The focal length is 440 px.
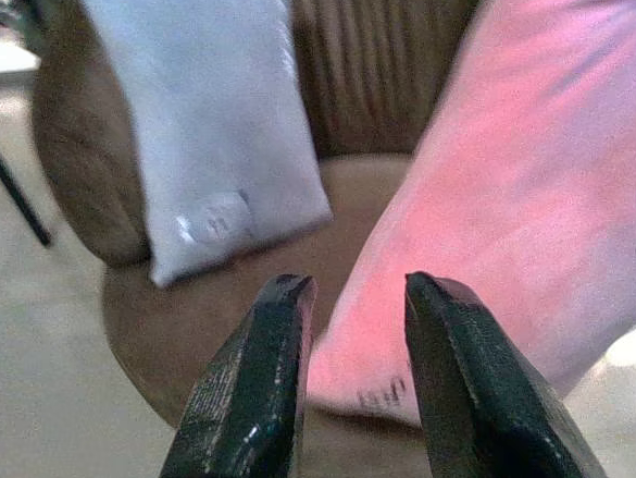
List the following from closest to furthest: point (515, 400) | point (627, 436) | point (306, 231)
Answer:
point (515, 400)
point (306, 231)
point (627, 436)

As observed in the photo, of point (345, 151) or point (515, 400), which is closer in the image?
point (515, 400)

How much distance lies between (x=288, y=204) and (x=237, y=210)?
0.076 meters

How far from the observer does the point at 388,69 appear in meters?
0.742

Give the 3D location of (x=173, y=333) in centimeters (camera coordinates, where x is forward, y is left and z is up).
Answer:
(55.3, 18.1, -11.9)

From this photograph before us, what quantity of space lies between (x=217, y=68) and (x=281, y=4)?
123 millimetres

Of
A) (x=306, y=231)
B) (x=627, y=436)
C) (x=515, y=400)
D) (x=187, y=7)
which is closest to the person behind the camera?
(x=515, y=400)

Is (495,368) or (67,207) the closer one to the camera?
(495,368)

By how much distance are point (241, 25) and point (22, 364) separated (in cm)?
85.0

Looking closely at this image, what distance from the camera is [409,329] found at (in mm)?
103

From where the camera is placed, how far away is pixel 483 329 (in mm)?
72

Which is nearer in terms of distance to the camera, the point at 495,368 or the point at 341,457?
the point at 495,368

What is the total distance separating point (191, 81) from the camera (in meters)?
0.493

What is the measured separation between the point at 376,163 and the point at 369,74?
15.7 centimetres

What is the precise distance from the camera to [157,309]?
578 mm

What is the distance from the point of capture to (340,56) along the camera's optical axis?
729 millimetres

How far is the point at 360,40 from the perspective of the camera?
2.373ft

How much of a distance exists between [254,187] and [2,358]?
0.775 metres

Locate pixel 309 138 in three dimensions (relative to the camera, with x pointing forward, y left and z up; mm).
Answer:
(612, 11, 137)

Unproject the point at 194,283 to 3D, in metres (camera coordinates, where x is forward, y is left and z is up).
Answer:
(0.592, 0.165, -0.060)

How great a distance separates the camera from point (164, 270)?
56.2 cm

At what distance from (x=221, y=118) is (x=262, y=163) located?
0.073 metres

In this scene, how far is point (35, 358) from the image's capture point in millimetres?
935
